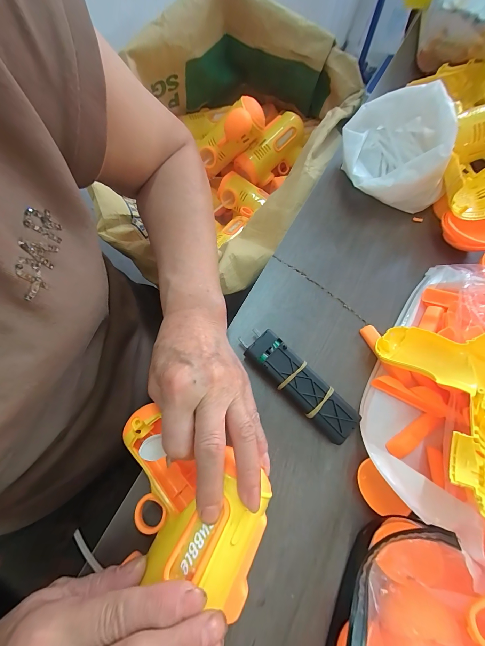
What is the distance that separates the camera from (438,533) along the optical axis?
0.160 metres

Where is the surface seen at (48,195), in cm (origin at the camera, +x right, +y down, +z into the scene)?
(-11.7, -7.7, 15.9)

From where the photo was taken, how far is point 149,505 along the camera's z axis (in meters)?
0.210

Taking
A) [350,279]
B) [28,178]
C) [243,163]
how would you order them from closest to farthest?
[28,178]
[350,279]
[243,163]

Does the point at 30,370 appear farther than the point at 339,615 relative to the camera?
No

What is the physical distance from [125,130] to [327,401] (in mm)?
281

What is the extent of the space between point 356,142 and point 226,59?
0.377 meters

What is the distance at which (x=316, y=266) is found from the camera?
0.937 feet

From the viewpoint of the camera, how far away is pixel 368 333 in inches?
10.17

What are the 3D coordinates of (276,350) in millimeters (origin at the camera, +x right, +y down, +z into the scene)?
(30, 25, 234)

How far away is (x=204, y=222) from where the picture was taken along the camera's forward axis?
24.4cm

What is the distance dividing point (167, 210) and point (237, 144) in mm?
306

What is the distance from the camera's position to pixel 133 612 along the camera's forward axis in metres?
0.134

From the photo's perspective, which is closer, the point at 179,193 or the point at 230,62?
the point at 179,193

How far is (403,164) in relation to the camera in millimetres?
282

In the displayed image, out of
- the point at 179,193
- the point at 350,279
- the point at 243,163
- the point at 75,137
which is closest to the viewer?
the point at 75,137

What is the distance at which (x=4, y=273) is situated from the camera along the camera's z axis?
0.458ft

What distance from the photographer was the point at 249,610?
0.190m

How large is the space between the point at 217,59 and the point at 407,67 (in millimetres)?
338

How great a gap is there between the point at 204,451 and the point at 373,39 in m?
2.001

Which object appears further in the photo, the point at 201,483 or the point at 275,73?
the point at 275,73

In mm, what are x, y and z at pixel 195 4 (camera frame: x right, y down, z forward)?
(-68, -458, 378)

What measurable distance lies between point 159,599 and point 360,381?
8.26 inches
